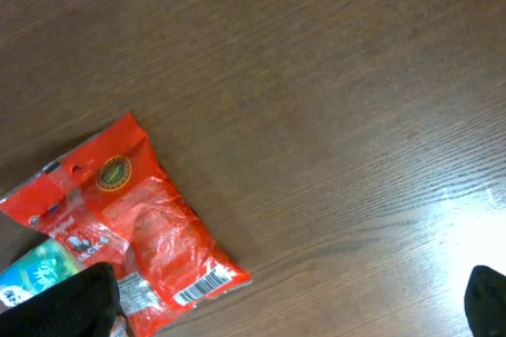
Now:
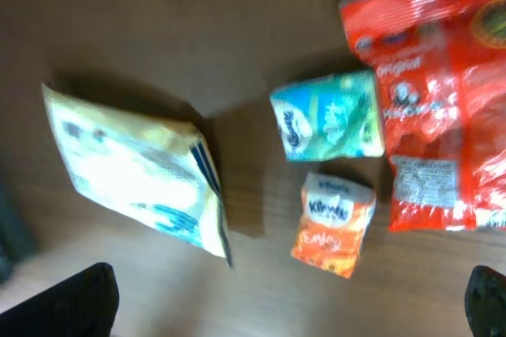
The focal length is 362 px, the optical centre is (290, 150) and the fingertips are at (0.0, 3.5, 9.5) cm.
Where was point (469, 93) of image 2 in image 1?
[116, 224]
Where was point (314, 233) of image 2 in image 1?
out of view
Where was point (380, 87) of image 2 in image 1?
[62, 243]
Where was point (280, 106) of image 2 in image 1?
out of view
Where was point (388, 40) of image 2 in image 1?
[51, 211]
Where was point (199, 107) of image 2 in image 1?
out of view
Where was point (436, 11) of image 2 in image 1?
[72, 182]
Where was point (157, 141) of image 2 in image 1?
out of view
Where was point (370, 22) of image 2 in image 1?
[30, 205]
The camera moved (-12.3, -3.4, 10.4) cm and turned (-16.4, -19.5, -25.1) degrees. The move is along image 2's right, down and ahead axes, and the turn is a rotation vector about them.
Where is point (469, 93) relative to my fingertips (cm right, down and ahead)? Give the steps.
In image 1: (116, 224)
Lens distortion: small
Corrected for the turn = (116, 224) rotated by (16.4, 19.5, 25.1) degrees = (256, 71)
Disparity in x = 256 - 469 = -213 px
Pixels from centre = 256 - 290 = -34 px
Depth = (focal length * move right - pixels from centre * move ahead) / disparity = (362 * (-12.3) - (-34) * 10.4) / (-213) = (-4452.6 - (-353.6)) / (-213) = -4099 / (-213) = 19.2 cm
Right of the camera = (x - centre x) * depth / focal length = (469 - 290) * 19.2 / 362 = 9.5 cm
Down from the camera = (y - centre y) * depth / focal length = (93 - 150) * 19.2 / 362 = -3.0 cm
From the fingertips = (right, down, depth) - fingertips = (9.5, -3.0, 19.2) - (0.0, 3.5, 9.5) = (9.5, -6.5, 9.7) cm
Is that point where the fingertips would close? no
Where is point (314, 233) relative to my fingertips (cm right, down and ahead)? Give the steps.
In image 1: out of view, so can't triangulate
Estimated depth ~ 27.5 cm
Right of the camera = (x - centre x) * depth / focal length = (314 - 290) * 27.5 / 362 = 1.8 cm
Down from the camera = (y - centre y) * depth / focal length = (233 - 150) * 27.5 / 362 = 6.3 cm
From the fingertips = (right, down, depth) - fingertips = (1.8, 6.3, 27.5) - (0.0, 3.5, 9.5) = (1.8, 2.8, 18.0) cm
Is that point where the fingertips would close? no
